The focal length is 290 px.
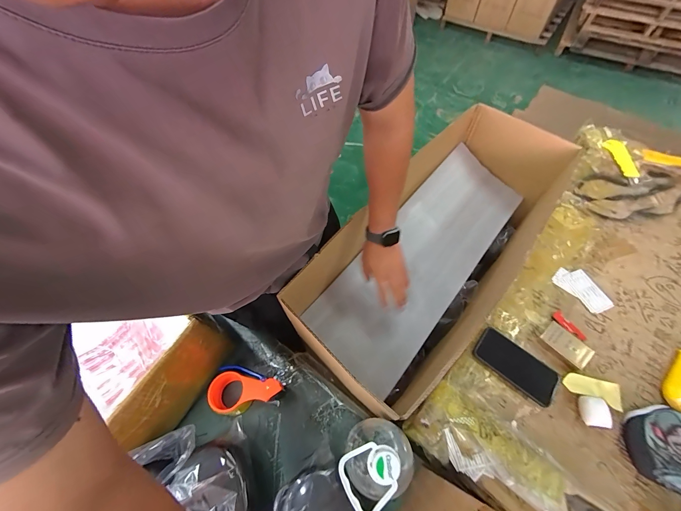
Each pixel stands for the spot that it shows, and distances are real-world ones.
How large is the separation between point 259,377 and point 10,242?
0.547m

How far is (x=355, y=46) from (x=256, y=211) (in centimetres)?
18.5

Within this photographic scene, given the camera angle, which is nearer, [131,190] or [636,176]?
[131,190]

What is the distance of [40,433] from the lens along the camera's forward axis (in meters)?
0.206

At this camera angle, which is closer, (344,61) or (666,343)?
(344,61)

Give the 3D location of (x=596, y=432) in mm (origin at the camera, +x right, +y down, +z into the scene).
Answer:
(475, 328, 534)

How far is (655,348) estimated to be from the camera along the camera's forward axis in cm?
60.0

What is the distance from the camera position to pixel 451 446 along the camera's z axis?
53.2cm

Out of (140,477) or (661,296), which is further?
(661,296)

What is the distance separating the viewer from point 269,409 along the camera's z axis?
64.7 centimetres

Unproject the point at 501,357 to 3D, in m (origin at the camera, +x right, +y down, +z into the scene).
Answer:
(0.341, 0.215, 0.607)

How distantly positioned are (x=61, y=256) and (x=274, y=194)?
176mm

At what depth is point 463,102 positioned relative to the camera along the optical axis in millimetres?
2377

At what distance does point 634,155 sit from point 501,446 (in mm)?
897

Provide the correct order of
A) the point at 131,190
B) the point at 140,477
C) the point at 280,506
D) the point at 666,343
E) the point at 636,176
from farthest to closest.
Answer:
the point at 636,176, the point at 666,343, the point at 280,506, the point at 140,477, the point at 131,190

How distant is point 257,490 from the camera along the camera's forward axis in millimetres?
551

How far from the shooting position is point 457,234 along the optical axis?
33.24 inches

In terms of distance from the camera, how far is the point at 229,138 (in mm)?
225

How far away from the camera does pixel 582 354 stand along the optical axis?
1.944ft

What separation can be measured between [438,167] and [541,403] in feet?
2.094

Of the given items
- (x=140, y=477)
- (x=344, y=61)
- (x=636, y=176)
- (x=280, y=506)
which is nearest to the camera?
(x=344, y=61)

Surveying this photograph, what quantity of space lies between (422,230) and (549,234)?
1.037 feet

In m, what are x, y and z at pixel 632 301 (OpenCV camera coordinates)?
(0.666, 0.104, 0.657)
